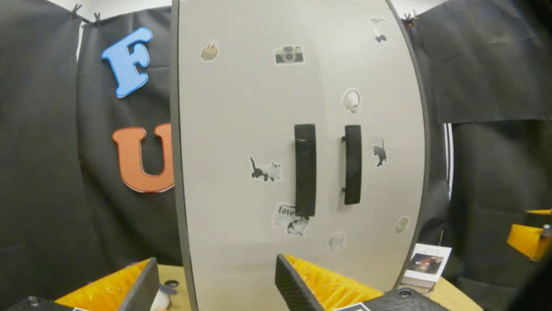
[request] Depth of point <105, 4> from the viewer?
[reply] Roughly 74.0 cm.
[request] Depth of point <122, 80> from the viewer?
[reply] Roughly 79.8 cm.
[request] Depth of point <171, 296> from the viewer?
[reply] Roughly 58.5 cm.
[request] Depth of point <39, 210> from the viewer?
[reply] Roughly 49.4 cm.
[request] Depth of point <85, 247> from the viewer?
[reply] Roughly 70.0 cm.
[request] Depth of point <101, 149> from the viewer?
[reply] Roughly 79.6 cm.
